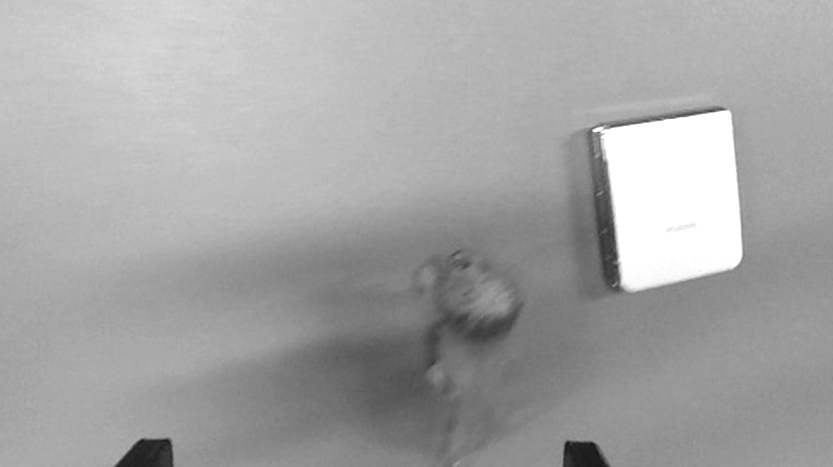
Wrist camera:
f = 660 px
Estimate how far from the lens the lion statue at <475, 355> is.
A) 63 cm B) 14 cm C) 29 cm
C
